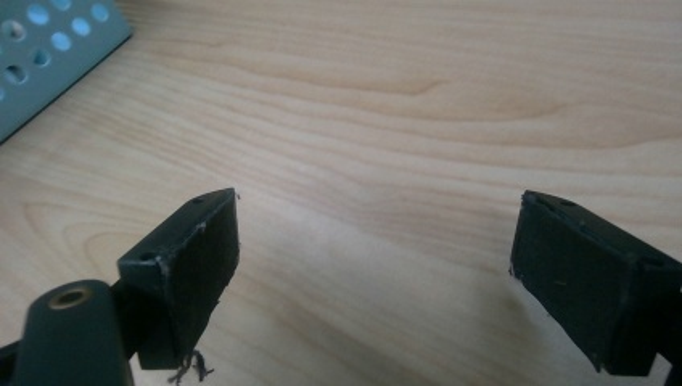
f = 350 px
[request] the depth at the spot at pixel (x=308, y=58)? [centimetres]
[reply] 19.0 centimetres
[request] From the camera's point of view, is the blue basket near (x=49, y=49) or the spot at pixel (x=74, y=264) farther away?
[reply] The blue basket near (x=49, y=49)
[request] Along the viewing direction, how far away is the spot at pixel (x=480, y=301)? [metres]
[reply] 0.105 metres
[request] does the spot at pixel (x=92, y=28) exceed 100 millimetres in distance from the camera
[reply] Yes
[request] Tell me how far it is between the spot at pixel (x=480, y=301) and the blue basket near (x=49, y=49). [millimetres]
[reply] 250 millimetres
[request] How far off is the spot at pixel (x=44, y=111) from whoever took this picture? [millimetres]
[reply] 201 millimetres
